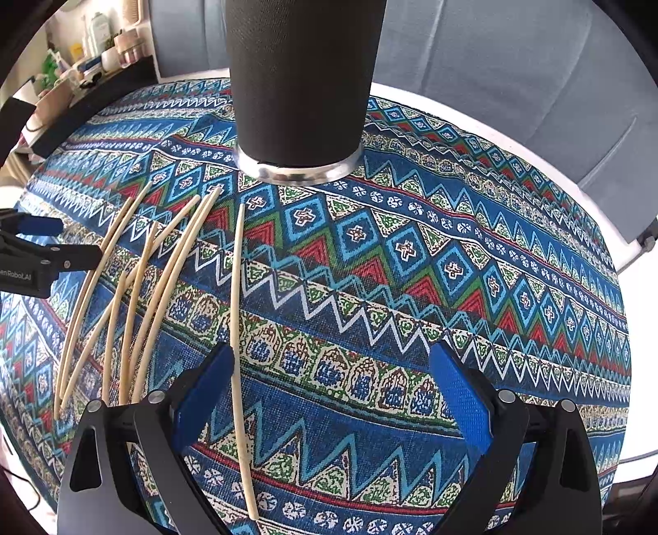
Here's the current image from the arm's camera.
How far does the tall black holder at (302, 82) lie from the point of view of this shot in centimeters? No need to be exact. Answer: 12
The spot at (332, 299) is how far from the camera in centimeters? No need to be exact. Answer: 14
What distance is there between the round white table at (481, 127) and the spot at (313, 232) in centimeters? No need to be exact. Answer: 35
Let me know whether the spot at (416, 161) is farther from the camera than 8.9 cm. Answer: yes
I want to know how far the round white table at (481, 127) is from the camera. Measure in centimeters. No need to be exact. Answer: 30
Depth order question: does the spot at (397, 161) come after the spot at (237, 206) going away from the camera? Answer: yes
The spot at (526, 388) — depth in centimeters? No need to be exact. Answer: 12
